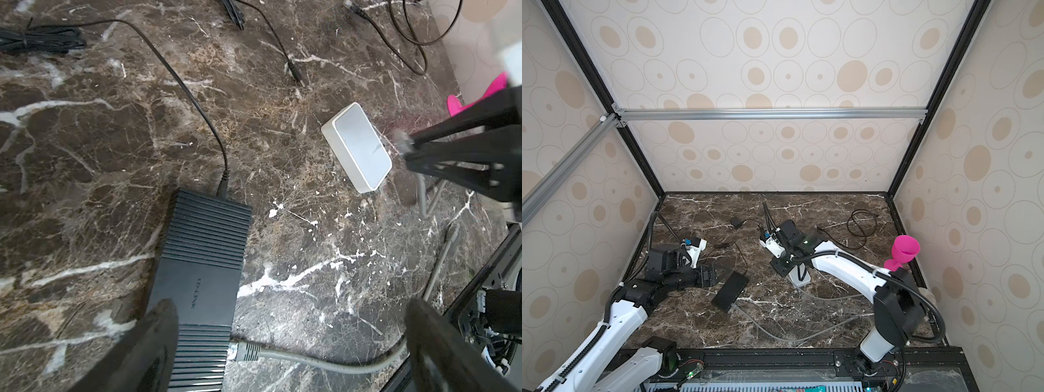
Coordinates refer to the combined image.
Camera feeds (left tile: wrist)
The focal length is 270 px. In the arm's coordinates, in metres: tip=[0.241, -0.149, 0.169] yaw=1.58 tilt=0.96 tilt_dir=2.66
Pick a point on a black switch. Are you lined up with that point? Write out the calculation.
Black switch: at (202, 264)
Spot straight below the gripper: (184, 287)
Gap right in the picture: about 0.011 m
Gap up in the picture: about 0.015 m
Picture right, in the arm's axes = (cos(yaw), sin(yaw)) = (cos(1.58), sin(1.58)) = (-0.009, 1.000)
Picture up, in the arm's axes = (-sin(yaw), cos(yaw)) = (-1.000, -0.009)
Move = gap right * picture right + gap up * picture up = 0.011 * (-0.009, 1.000) + 0.015 * (-1.000, -0.009) = (-0.015, 0.011) m
Goal = tip + move = (0.241, -0.149) + (-0.015, 0.011) = (0.226, -0.138) m
Length of the move = sqrt((-0.015)^2 + 0.011^2) = 0.019 m
Lined up (within 0.02 m)? 0.019 < 0.02, so yes
